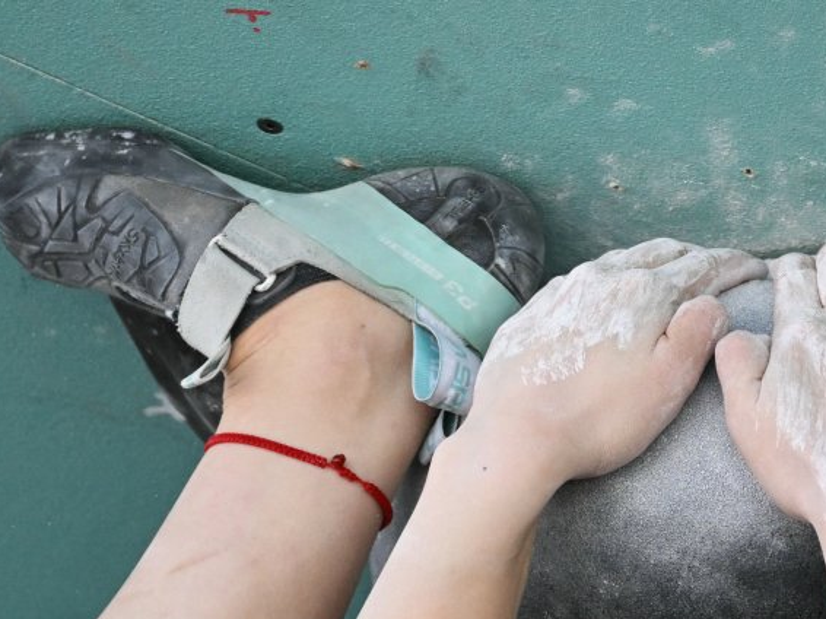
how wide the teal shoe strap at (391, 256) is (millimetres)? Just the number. 36
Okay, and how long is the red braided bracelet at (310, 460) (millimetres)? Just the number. 75
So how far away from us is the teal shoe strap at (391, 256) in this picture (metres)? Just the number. 0.832
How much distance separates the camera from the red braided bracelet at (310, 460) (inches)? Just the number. 31.5
